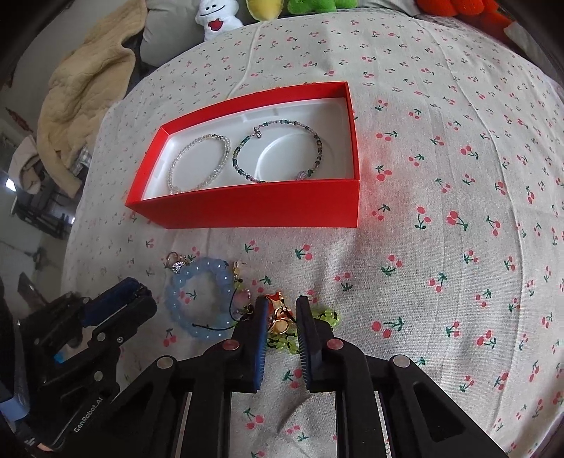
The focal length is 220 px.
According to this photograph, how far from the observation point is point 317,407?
0.342 feet

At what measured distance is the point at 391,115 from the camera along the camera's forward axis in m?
0.152

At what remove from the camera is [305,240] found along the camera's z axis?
14.8 cm

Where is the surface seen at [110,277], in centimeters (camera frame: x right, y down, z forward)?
(-21.2, 3.6, 20.3)

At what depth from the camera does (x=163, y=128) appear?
0.555 ft

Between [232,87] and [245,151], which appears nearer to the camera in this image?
[245,151]

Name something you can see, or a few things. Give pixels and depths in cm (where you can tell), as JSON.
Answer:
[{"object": "red box", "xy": [247, 208], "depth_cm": 13.2}, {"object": "clear bead bracelet", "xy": [173, 172]}, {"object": "green bead bracelet", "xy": [328, 315]}, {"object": "gold ring ornament", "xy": [280, 317]}, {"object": "pale blue bead bracelet", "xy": [176, 299]}, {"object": "beige blanket", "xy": [81, 92]}]

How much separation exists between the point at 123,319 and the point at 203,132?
164 millimetres

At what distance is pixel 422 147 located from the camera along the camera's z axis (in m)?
0.138

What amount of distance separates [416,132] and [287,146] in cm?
11.6

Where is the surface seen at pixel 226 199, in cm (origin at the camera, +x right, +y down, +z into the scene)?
(-3.4, -2.9, 12.4)

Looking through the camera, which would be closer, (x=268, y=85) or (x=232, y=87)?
(x=268, y=85)

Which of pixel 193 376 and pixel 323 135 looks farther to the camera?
pixel 323 135

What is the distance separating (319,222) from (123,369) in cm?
24.2

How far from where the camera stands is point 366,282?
0.125m

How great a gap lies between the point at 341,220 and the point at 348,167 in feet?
0.109

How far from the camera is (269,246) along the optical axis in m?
0.155

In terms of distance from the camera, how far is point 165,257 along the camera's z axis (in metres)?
0.183
